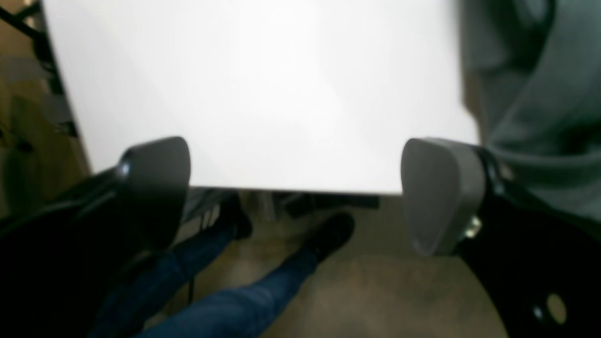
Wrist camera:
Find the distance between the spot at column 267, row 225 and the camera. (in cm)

120.0 cm

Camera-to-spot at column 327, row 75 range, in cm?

16.6 cm

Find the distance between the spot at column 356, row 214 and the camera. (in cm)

100.7 cm

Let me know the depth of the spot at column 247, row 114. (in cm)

19.7 cm

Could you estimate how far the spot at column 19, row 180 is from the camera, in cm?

97.1 cm

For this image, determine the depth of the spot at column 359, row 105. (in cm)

16.2 cm

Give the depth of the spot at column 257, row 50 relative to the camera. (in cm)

18.2 cm

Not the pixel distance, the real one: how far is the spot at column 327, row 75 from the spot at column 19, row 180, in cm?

130.8 cm

